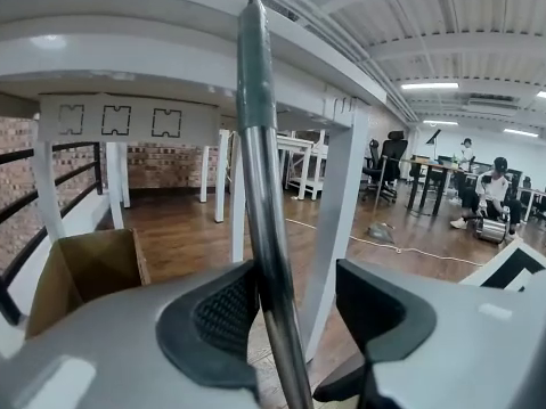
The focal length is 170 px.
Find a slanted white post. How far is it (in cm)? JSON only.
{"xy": [333, 225], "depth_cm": 30.5}
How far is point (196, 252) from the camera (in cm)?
88.6
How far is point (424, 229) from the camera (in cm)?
158.3
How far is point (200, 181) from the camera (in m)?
1.780
